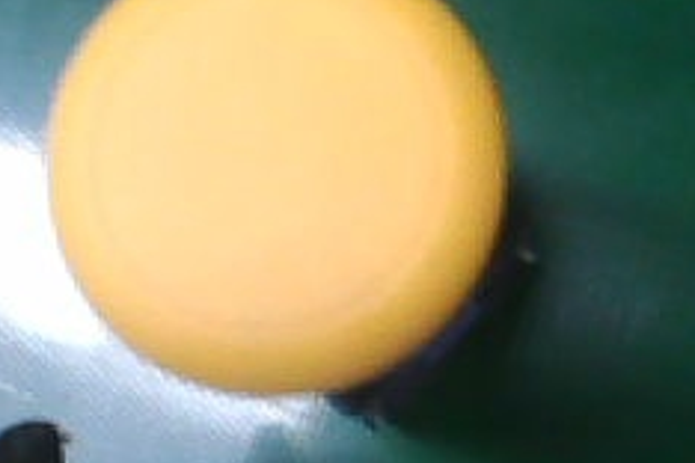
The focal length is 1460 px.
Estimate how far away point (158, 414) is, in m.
0.19
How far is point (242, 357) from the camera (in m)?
0.10
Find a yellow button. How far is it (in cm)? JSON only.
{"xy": [277, 126], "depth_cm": 10.7}
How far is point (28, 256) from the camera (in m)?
0.19
